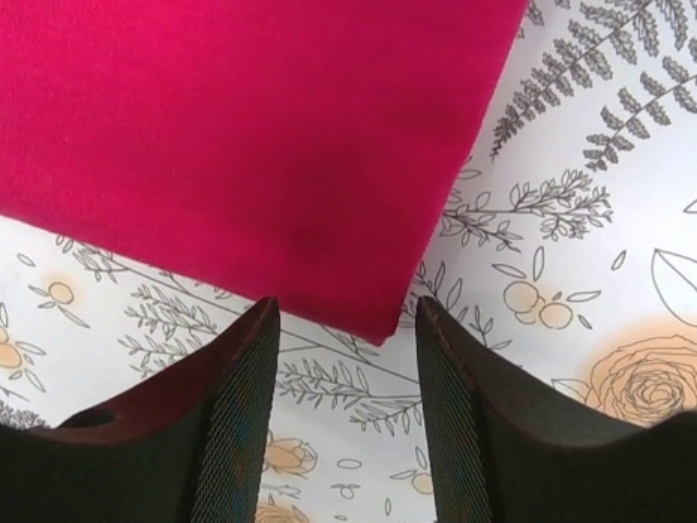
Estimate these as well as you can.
Operator: Would moving the gripper 3 in in its pointing direction leave it still before the crimson fabric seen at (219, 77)?
Robot: no
Operator: Should the TCP slide left or right to align with the crimson fabric?
Robot: It's left for the crimson fabric.
